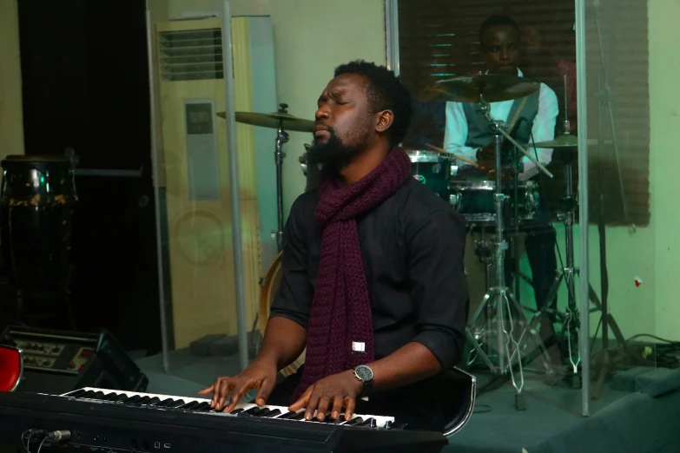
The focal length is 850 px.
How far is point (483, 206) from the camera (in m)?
3.797
